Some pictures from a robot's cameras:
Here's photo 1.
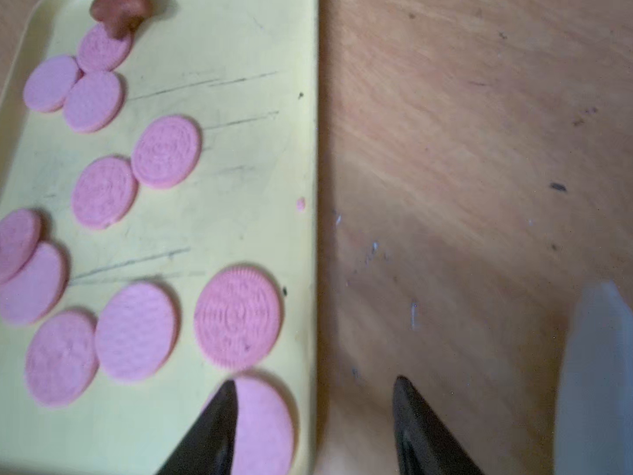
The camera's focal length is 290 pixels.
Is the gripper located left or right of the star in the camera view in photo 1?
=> right
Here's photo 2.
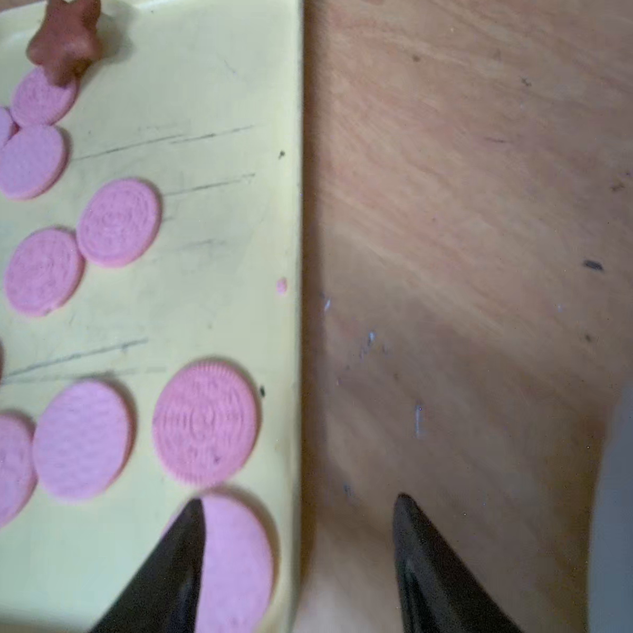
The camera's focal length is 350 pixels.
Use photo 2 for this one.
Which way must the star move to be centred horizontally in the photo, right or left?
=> right
